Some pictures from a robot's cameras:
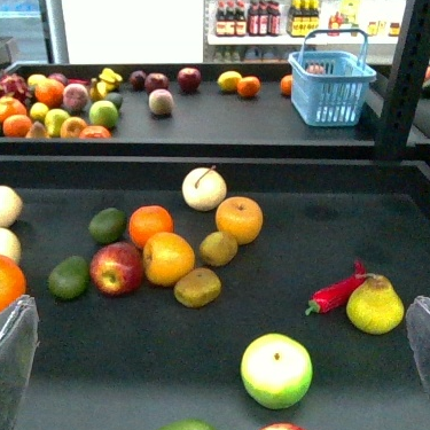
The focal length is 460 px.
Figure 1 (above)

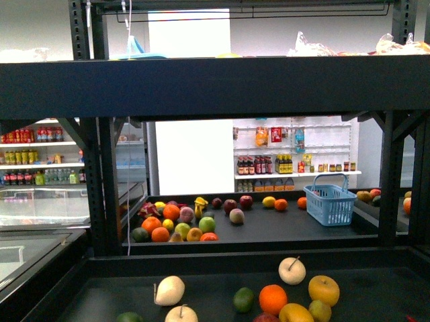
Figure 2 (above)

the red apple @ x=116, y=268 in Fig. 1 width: 3.1in
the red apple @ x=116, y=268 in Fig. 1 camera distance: 26.8in
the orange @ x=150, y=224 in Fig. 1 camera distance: 30.7in
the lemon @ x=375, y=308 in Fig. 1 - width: 2.7in
